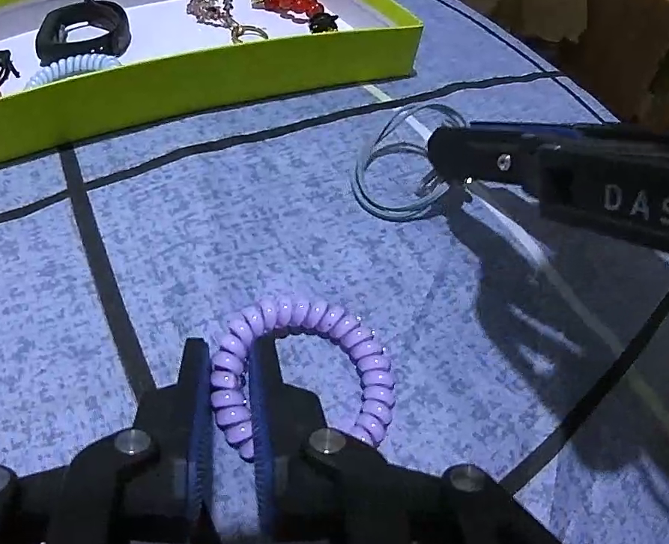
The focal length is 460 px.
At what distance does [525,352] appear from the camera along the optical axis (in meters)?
0.150

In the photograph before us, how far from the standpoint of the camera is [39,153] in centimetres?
16.3

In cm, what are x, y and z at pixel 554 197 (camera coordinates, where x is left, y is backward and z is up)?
(-5.1, -9.6, 1.5)

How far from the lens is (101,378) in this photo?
0.117 metres

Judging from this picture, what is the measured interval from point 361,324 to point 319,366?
0.79 inches

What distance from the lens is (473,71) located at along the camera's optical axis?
264 millimetres

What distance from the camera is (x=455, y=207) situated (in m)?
0.186

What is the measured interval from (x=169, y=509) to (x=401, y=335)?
9.8cm

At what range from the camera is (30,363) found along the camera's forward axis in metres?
0.113

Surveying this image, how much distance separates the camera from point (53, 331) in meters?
0.121

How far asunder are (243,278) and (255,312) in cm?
1.7

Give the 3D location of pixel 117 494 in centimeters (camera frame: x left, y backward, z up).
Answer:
(3.2, -6.0, -3.6)

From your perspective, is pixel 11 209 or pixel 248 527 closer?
pixel 248 527

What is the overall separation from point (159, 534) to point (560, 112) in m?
0.299

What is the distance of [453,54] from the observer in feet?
0.903

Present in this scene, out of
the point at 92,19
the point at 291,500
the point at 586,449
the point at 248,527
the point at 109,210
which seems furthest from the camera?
the point at 92,19
